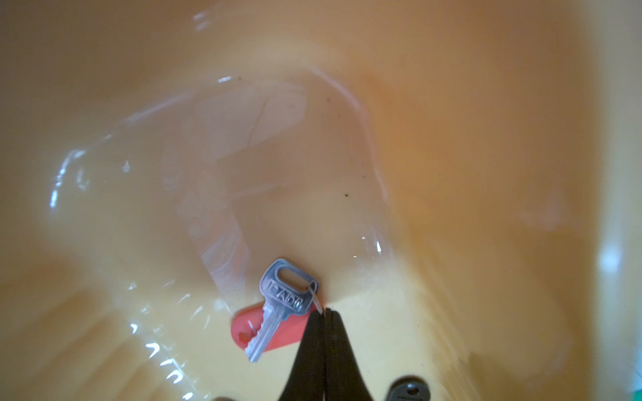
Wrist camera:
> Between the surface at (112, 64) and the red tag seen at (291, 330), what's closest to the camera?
The surface at (112, 64) is the nearer one.
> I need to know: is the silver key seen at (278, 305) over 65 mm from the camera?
Yes.
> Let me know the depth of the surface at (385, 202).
Depth: 88 mm.
